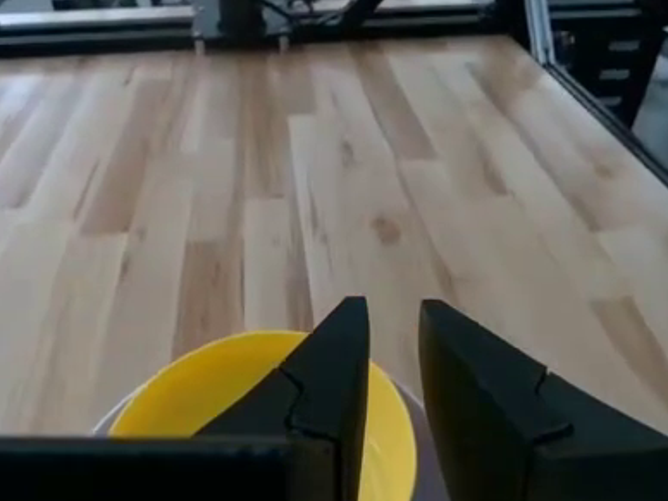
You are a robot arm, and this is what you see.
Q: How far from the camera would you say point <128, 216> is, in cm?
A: 45.4 cm
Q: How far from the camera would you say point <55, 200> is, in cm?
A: 47.2 cm
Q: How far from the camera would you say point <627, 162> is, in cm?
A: 50.8 cm
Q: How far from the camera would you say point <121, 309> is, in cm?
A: 37.5 cm
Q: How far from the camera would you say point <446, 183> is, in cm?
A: 48.5 cm
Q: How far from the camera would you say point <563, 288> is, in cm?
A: 38.3 cm
